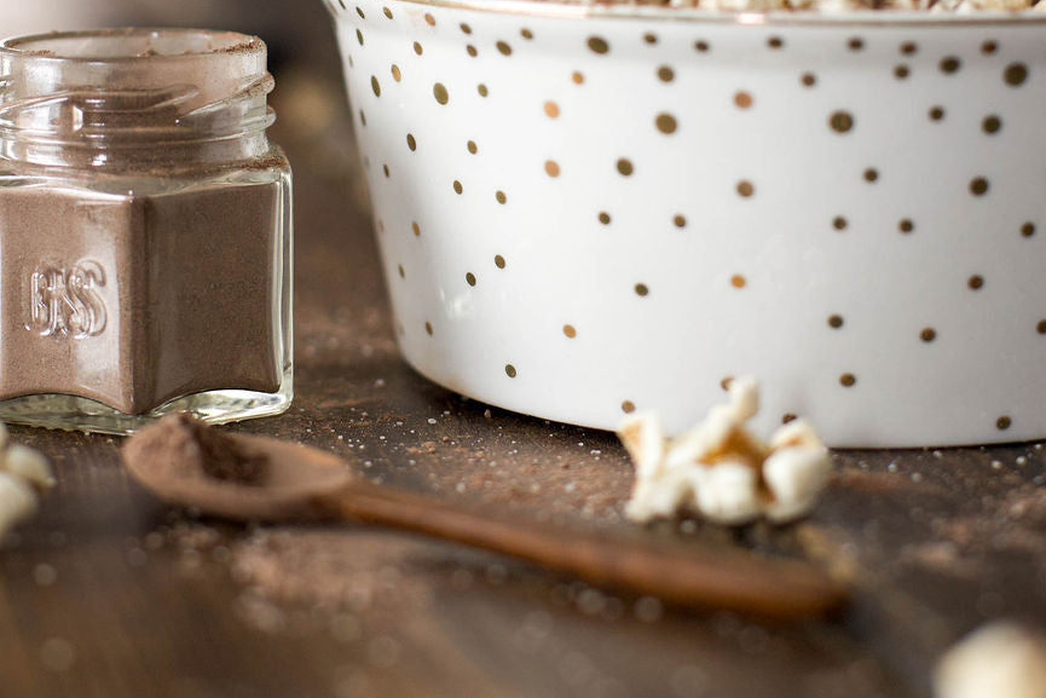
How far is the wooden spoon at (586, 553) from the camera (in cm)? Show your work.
Edge pixels: (121, 448), (833, 608)
Real span across the line of sight: about 9.0 cm
Span in the image = sqrt((833 - 121)^2 + (608 - 448)^2) = 730 px
Focal length: about 4290 px
Depth = focal length * real span / span in the image = 4290 * 9.0 / 730 = 52.9 cm
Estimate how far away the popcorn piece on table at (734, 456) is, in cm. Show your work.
Edge pixels: (626, 451), (829, 451)
Real span across the line of sight: about 2.5 cm
Span in the image = 829 - 626 = 203 px
Depth = focal length * real span / span in the image = 4290 * 2.5 / 203 = 52.8 cm
